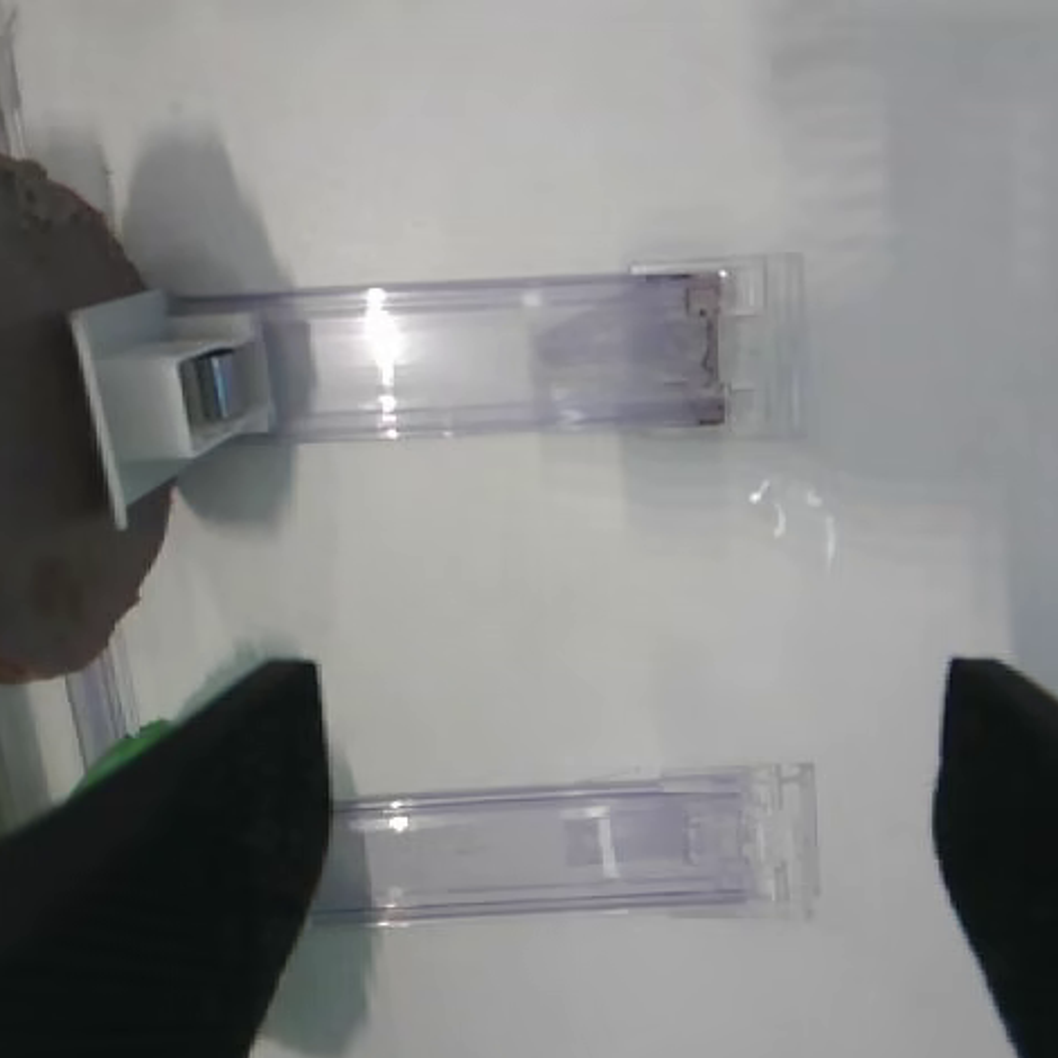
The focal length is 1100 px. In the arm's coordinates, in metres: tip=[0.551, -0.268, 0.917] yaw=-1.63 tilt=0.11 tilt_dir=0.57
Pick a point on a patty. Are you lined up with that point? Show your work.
Patty: at (1, 428)
Where the gripper would land: (664, 449)
Offset right in the picture ≈ -0.104 m
Offset up in the picture ≈ 0.019 m
Picture right, in the arm's axes = (cos(yaw), sin(yaw)) = (cos(-1.63), sin(-1.63)) = (-0.059, -0.998)
Picture up, in the arm's axes = (-sin(yaw), cos(yaw)) = (0.998, -0.059)
Move = offset right × picture right + offset up × picture up = -0.104 × (-0.059, -0.998) + 0.019 × (0.998, -0.059) = (0.025, 0.103) m
Goal = tip + move = (0.551, -0.268) + (0.025, 0.103) = (0.576, -0.165) m
Distance to move = √(0.025² + 0.103²) = 0.106 m
Lined up (within 0.02 m)? 0.106 ≥ 0.02, so no
